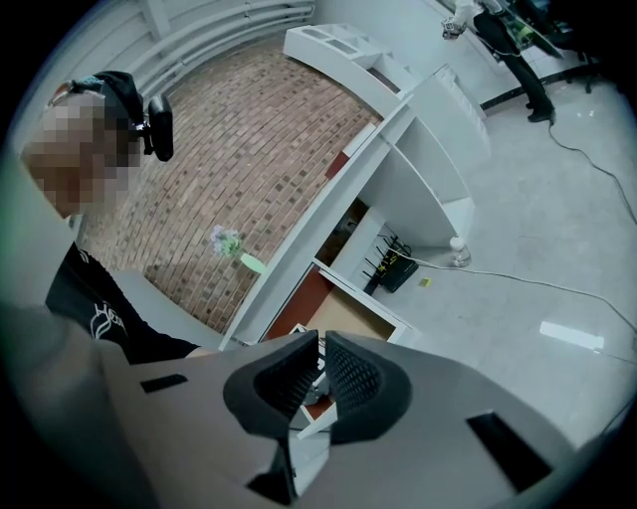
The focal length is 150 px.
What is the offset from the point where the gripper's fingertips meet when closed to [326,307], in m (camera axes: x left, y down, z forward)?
(-0.028, 0.137, 0.397)

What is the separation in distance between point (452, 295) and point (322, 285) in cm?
65.5

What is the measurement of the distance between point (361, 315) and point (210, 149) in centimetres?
131.5

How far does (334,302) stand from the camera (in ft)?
1.622

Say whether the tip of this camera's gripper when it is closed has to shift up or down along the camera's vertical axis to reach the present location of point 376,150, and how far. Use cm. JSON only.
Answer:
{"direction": "up", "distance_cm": 42.7}

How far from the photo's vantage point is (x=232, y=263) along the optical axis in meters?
0.888

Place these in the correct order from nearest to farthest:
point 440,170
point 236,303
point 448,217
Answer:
point 448,217 < point 440,170 < point 236,303

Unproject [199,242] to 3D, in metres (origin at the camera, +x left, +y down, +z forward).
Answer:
(0.785, -0.072, 0.817)

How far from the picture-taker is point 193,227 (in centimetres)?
79.8

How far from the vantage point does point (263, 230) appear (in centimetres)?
93.2

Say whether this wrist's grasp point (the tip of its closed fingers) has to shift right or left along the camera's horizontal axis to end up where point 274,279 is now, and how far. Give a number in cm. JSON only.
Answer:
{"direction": "left", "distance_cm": 11.3}

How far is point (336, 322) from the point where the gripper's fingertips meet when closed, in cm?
38.9

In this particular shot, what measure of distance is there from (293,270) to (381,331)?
11.49 inches

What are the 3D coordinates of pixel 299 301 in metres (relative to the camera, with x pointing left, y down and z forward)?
(0.069, 0.153, 0.456)

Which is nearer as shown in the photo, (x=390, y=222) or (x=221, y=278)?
(x=221, y=278)

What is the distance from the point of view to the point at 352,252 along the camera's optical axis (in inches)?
37.86

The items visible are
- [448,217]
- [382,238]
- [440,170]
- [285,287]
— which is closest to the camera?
[285,287]

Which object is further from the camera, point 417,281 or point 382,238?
point 382,238

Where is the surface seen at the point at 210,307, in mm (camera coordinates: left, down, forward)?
(750, 371, 854)

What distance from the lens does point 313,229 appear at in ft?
1.361

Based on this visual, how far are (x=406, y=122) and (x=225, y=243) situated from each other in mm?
1049

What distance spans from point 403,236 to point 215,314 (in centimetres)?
144.1

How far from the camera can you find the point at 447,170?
66.1 cm

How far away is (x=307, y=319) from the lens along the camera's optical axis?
0.505m

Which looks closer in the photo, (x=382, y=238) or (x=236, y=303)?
(x=236, y=303)

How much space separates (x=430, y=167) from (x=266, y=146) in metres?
1.087

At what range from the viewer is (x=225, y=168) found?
0.826m
